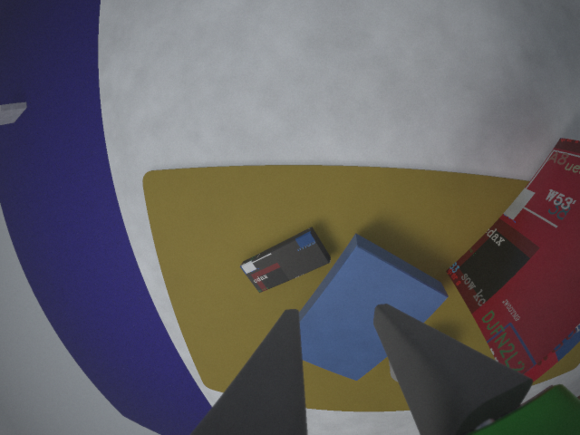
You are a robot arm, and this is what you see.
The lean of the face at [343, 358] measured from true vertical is 90 degrees.
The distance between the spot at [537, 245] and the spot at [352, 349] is 15 centimetres.
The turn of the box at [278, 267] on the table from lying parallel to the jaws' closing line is 31 degrees.
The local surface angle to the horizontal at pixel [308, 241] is 1 degree.
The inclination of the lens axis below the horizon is 68 degrees.
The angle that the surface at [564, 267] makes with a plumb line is 0 degrees.
